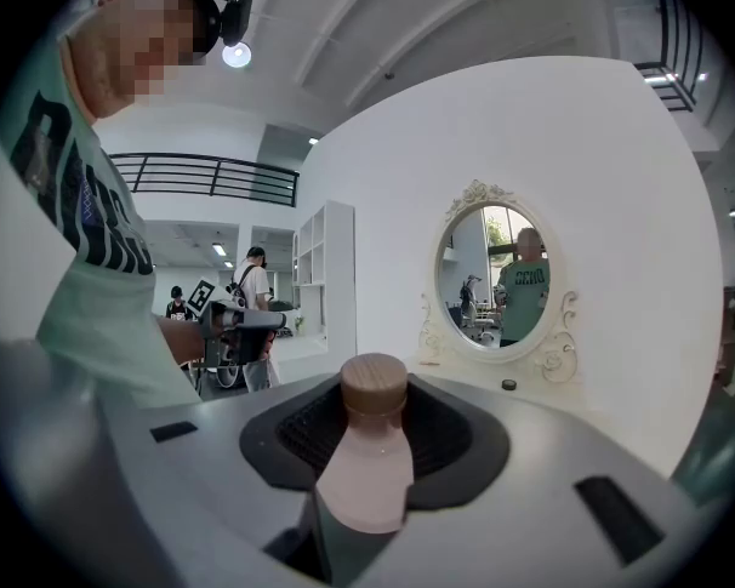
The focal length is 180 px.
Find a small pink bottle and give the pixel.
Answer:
(365, 467)

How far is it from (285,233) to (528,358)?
380.2cm

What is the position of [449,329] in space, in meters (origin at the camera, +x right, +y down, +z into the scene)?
(0.357, 0.156, 0.754)

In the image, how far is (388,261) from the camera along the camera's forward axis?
3.632 ft

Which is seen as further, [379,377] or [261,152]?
[261,152]

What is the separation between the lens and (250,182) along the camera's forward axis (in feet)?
9.634

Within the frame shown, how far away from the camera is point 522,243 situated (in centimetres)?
53.1

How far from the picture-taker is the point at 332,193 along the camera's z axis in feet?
5.982

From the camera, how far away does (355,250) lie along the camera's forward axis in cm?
143.8

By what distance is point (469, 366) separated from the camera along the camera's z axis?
679mm

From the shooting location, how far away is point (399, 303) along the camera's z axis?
1.036m

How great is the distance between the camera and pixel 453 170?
69.5 cm

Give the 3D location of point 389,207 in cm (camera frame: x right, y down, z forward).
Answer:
(14.1, -54.5, 108.4)

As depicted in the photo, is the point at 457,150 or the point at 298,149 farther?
the point at 298,149

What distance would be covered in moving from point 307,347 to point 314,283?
522mm

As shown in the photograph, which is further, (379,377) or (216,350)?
(216,350)

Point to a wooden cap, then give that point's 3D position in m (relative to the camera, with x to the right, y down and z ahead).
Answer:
(374,384), at (0.003, 0.047, 0.089)

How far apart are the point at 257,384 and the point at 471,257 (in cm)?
184.4

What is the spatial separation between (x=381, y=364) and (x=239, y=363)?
1.080 feet
